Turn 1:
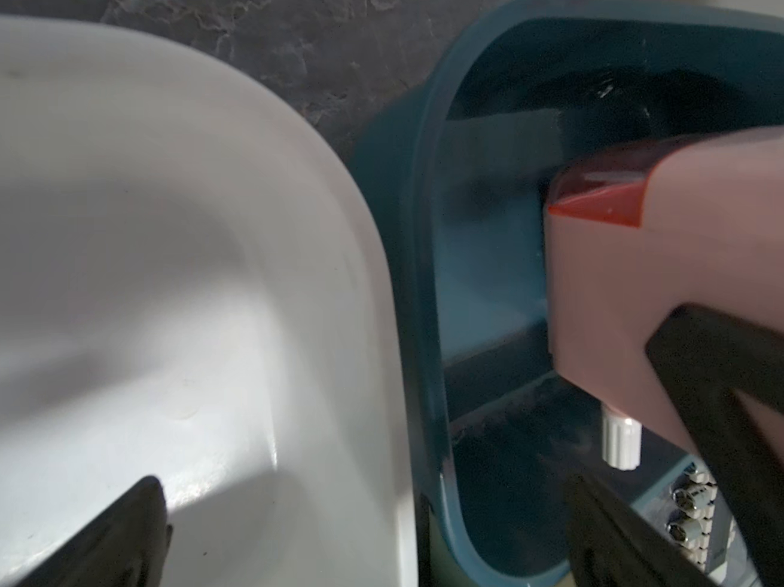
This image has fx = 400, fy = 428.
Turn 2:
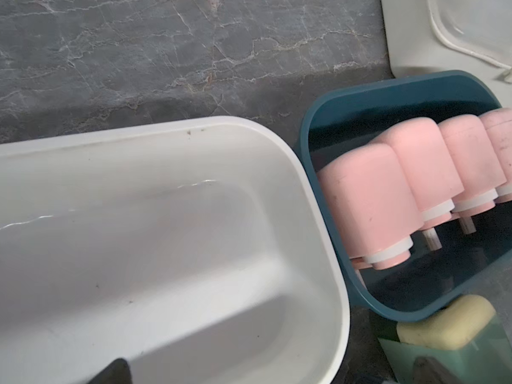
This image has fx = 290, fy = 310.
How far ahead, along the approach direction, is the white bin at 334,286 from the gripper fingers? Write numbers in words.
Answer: eight centimetres
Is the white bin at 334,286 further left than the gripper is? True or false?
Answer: false
